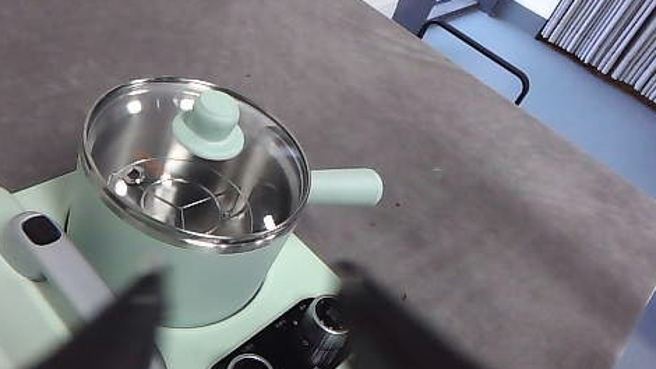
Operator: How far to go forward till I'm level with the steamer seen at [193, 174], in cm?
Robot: Roughly 27.5 cm
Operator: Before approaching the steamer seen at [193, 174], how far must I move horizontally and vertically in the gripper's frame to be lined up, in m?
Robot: Left: 0.040 m; down: 0.102 m
